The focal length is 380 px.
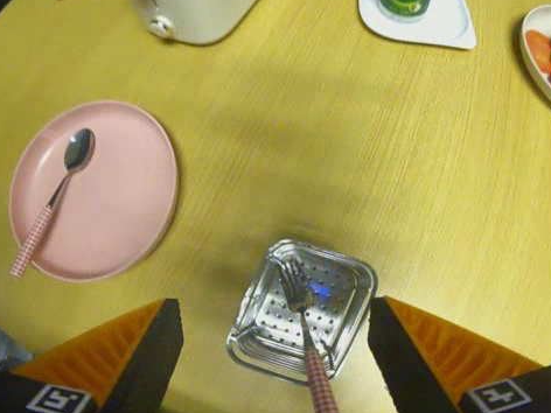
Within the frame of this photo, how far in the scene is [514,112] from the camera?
1.125 ft

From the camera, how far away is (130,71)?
0.405m

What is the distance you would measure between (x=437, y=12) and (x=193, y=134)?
0.333m

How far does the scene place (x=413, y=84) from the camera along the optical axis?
1.190 ft

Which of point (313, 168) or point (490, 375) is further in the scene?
point (313, 168)

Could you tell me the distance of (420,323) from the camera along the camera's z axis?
0.123 meters

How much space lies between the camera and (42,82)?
41.9 centimetres

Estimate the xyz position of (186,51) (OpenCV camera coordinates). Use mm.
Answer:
(-106, -204, 404)

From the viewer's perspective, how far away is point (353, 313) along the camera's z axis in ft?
0.960

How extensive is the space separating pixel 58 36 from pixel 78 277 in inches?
15.81

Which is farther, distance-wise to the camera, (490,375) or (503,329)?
(503,329)

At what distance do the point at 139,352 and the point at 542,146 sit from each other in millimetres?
409

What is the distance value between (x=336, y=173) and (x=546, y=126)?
0.819ft

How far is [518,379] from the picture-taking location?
0.241ft

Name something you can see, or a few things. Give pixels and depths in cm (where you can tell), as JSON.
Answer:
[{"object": "fork", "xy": [309, 352]}, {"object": "pink plate", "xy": [123, 195], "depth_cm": 35.5}, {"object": "metal cutlery holder", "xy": [257, 329], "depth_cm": 30.1}, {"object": "spoon", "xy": [56, 195], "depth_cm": 35.3}, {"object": "round wooden table", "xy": [339, 125], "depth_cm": 35.6}]

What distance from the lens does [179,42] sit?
409 mm

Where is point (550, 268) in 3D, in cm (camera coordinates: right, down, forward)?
(25.8, 7.7, 29.1)

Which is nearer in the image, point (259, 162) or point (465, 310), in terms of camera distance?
point (465, 310)
